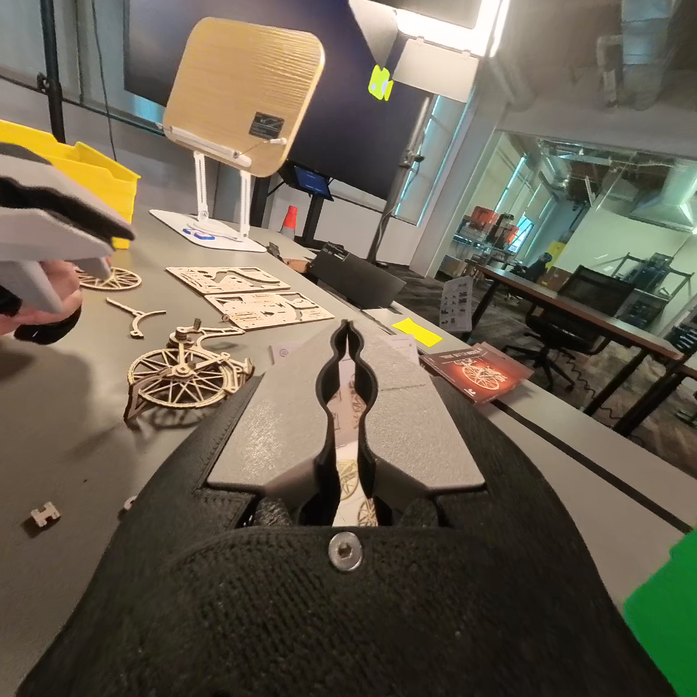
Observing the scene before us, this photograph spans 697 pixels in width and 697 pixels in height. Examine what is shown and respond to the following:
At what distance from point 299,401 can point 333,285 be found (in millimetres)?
616

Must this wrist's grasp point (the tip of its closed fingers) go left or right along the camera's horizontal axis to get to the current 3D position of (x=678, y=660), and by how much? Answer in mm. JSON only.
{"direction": "right", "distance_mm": 155}

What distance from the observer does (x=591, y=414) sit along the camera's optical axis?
2.081m

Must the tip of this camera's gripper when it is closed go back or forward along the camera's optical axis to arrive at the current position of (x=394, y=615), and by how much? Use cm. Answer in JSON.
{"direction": "back", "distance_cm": 11.0}

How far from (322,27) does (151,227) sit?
5.012ft

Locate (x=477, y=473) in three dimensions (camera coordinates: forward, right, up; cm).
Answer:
(6.7, 2.9, -2.8)

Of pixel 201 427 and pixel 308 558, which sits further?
pixel 201 427

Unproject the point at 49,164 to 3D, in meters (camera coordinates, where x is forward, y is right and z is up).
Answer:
(0.146, -0.149, 0.092)

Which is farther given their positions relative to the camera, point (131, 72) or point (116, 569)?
point (131, 72)

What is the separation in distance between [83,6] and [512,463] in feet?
10.412

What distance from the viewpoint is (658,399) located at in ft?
5.598

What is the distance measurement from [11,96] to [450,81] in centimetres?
270.4

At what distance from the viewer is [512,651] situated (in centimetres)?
4.0

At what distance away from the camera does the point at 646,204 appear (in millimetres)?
4413

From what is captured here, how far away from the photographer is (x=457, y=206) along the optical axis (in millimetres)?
4861

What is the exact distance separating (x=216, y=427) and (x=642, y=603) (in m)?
0.272

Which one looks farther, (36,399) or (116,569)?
(36,399)

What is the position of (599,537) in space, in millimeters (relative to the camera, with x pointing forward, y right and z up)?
(243, 208, -157)

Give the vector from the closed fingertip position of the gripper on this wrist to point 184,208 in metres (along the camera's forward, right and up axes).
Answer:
(2.441, -1.454, 1.228)

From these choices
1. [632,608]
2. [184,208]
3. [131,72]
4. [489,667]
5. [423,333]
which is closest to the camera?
[489,667]

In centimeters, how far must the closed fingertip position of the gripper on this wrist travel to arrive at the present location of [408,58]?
79.2

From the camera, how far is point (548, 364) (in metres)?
2.508

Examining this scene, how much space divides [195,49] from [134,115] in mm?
2285

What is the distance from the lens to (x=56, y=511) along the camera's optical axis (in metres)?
0.137

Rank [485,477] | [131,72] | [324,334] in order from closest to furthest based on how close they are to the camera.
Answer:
[485,477] < [324,334] < [131,72]

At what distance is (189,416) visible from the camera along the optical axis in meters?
0.212

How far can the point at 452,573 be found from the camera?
0.047 metres
